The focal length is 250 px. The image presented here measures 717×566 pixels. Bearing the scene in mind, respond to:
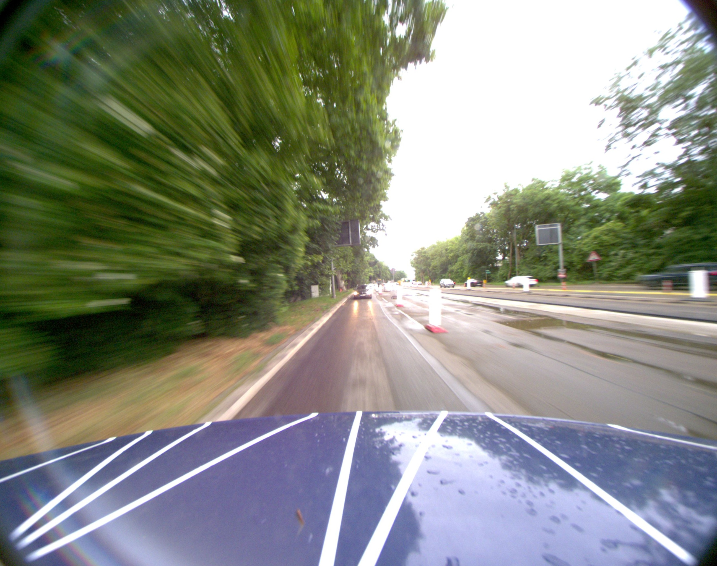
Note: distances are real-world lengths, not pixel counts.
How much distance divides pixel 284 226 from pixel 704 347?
930 cm

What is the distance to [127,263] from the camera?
2.76 meters

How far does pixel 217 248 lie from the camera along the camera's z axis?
152 inches

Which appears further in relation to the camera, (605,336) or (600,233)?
(600,233)

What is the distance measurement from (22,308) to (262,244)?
133 inches

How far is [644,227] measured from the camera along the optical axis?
22.9m

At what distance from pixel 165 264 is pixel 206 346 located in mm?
4523

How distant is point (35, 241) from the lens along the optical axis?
7.03 feet

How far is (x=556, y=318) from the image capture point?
31.1ft

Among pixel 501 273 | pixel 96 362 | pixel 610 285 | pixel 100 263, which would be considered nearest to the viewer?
pixel 100 263

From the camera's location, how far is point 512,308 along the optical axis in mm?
13391

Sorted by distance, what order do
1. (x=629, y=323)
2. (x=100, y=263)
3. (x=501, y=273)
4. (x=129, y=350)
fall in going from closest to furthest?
1. (x=100, y=263)
2. (x=129, y=350)
3. (x=629, y=323)
4. (x=501, y=273)

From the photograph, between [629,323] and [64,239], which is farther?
[629,323]

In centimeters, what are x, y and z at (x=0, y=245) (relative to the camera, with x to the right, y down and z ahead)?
(-341, -38, 239)

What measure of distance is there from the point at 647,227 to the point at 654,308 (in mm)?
19940

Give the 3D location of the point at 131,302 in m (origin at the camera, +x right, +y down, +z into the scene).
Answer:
(-2.58, 0.19, 2.84)

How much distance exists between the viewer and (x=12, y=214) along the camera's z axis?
205cm

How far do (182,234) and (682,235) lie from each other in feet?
99.2

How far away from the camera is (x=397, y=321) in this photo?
10762mm

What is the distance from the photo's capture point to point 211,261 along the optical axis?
371 centimetres

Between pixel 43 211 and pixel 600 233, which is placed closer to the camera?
pixel 43 211

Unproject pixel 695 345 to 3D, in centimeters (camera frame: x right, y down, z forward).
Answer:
(726, 129, 545)

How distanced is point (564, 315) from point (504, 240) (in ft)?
140
